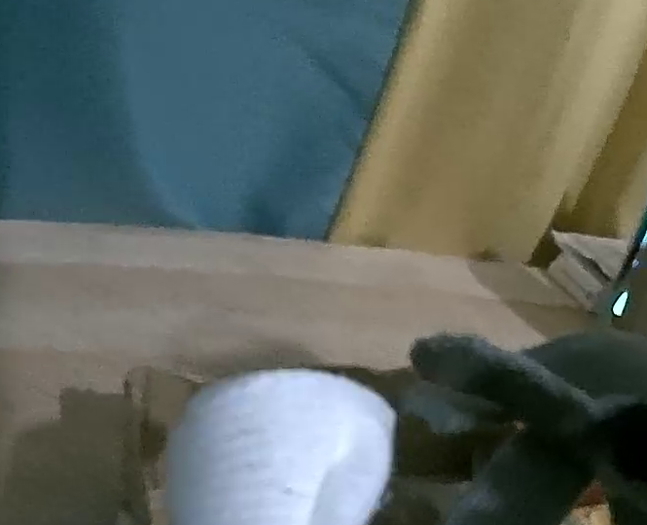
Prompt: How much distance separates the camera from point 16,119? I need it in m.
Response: About 0.387 metres from the camera.

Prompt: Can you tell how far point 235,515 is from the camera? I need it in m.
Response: Point 235,515 sits about 0.104 metres away.

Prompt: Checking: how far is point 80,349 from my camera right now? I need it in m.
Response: Approximately 0.323 metres.

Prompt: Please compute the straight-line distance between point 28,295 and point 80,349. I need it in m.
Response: approx 0.068 metres

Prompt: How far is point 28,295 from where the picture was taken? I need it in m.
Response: It's roughly 0.356 metres from the lens.

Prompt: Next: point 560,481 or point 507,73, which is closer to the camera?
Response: That would be point 560,481.

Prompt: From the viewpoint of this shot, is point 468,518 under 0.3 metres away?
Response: Yes.

